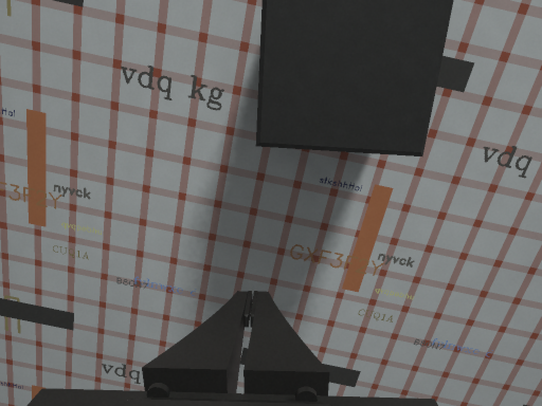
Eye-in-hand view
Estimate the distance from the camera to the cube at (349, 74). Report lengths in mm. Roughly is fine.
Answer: 78 millimeters.
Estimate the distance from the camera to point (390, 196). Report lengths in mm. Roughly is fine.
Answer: 134 millimeters.
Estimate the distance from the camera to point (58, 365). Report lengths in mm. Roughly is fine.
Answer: 168 millimeters.
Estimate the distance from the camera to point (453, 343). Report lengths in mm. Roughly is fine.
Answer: 154 millimeters.
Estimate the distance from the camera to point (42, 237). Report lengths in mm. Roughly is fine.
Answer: 147 millimeters.
